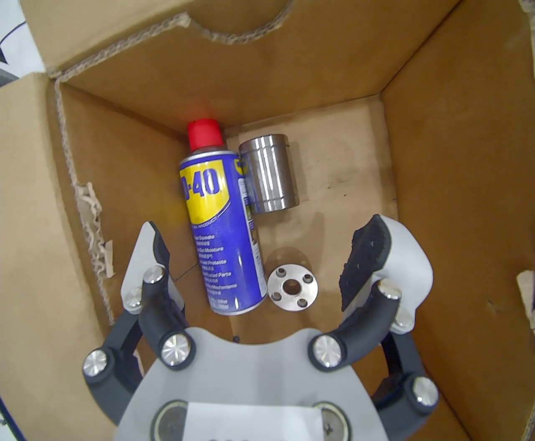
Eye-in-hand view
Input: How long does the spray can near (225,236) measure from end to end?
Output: 19.1 cm.
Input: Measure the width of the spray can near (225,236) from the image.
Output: 5.7 cm.
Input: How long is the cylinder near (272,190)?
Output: 6.8 cm.
